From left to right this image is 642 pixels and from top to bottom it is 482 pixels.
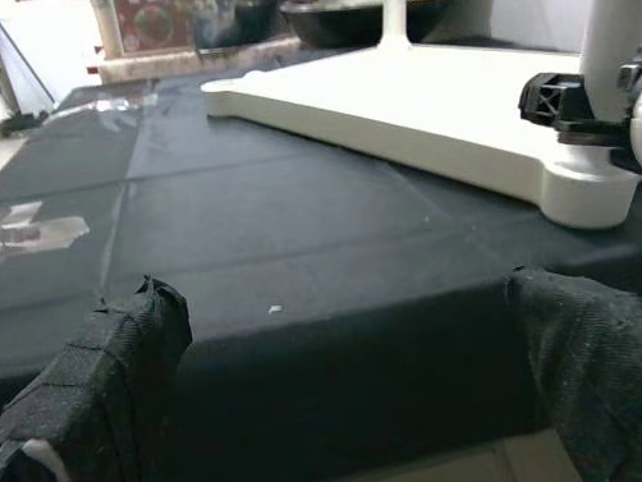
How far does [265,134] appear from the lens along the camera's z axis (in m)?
0.611

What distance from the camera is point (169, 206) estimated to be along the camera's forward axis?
437 mm

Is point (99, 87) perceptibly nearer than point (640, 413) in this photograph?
No

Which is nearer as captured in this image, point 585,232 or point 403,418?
point 403,418

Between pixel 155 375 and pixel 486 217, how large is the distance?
32.3 cm

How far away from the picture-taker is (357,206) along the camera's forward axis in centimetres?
40.7

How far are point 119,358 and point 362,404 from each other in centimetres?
22.2

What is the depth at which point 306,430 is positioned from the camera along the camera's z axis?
0.911 ft

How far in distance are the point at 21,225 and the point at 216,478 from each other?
11.10 inches

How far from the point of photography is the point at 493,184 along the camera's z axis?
1.389ft

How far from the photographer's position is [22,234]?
0.411 metres

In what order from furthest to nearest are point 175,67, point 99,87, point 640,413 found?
1. point 175,67
2. point 99,87
3. point 640,413

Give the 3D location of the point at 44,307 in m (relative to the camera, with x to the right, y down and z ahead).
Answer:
(-0.167, 0.040, 0.309)

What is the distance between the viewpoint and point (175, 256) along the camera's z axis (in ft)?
1.168

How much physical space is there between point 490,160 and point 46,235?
13.97 inches

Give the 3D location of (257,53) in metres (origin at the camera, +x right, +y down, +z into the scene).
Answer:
(-0.169, -0.495, 1.378)

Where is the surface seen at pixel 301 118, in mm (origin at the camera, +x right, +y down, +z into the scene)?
(-24, -140, 598)

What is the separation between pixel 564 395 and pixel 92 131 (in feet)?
2.369

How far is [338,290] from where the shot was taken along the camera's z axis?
29.9 cm

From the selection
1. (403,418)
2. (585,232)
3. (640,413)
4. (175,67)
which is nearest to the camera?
(640,413)

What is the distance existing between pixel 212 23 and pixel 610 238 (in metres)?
1.243

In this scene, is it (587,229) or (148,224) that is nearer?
(587,229)

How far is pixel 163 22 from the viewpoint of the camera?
132.2 cm
